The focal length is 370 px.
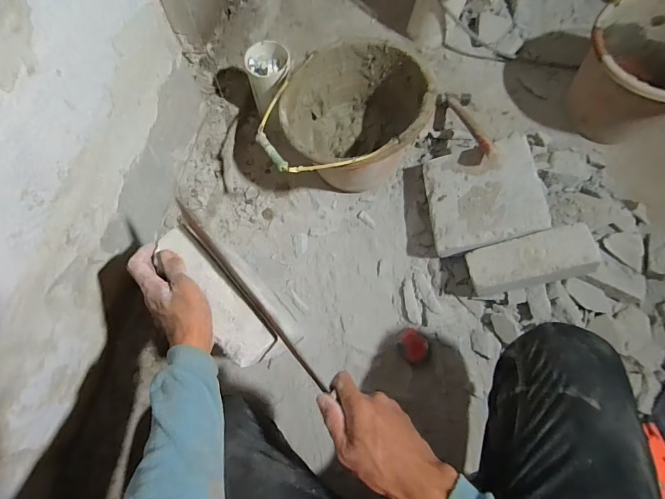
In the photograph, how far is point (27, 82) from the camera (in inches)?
15.41

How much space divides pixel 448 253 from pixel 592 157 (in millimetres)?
474

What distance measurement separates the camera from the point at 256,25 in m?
0.927

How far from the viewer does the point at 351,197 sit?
2.697 ft

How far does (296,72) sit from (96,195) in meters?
0.405

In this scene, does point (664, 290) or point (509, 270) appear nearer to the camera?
point (509, 270)

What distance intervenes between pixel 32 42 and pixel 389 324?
0.663 metres

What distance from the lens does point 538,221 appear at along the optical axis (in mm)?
645

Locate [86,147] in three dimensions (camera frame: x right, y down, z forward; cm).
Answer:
(-32.8, -13.6, 48.7)

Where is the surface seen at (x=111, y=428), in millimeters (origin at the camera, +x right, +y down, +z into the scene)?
(-376, 304, 623)

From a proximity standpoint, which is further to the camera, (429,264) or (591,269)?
(429,264)

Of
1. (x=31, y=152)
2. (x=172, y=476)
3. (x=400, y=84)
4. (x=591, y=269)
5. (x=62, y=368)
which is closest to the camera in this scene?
(x=172, y=476)

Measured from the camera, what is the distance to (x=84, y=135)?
481mm

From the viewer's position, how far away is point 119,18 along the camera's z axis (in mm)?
498

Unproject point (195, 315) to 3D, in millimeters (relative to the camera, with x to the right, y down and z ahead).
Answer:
(-157, 76, 419)

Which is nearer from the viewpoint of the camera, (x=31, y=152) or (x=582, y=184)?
(x=31, y=152)

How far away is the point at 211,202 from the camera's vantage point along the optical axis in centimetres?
75.3

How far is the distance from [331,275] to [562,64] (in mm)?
818

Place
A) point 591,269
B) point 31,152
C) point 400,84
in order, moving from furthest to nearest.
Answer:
1. point 400,84
2. point 591,269
3. point 31,152

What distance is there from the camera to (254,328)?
44.8 cm

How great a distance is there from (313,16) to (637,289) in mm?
1010

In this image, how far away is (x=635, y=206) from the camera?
748mm

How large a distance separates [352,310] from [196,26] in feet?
2.427
